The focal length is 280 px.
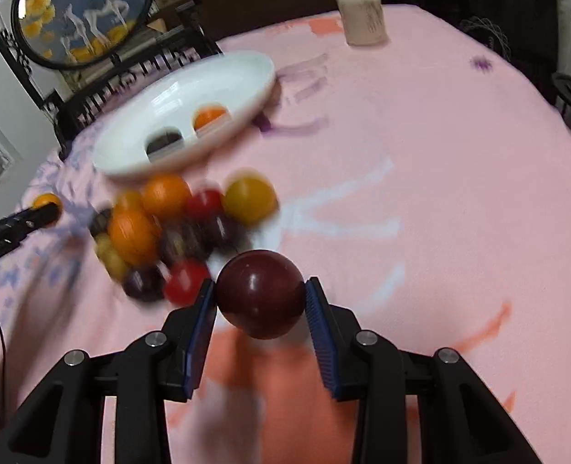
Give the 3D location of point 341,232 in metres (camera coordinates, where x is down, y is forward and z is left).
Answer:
(0.001, 0.178, -0.036)

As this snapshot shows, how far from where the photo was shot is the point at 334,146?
0.227 meters

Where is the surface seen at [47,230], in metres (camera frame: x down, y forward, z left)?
(0.004, 0.291, 0.333)

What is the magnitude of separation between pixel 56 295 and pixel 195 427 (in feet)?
0.689

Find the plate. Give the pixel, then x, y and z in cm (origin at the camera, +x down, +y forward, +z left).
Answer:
(220, 81), at (-21.8, 35.8, 9.1)

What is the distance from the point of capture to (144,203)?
0.206 m

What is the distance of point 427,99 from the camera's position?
0.754 ft

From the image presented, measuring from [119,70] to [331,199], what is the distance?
0.513 meters

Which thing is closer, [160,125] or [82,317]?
[82,317]

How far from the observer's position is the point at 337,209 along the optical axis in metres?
0.190

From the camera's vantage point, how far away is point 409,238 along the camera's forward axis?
16.1 cm

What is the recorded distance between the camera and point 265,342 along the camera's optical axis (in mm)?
149

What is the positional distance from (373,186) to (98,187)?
0.321 m

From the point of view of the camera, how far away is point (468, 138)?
18.9cm

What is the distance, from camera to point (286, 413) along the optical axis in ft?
0.403

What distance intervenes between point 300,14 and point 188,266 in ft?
3.775

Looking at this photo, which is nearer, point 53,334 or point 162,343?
point 162,343

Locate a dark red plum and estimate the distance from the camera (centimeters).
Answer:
[261,293], 10.6 centimeters

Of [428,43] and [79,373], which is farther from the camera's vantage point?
[428,43]
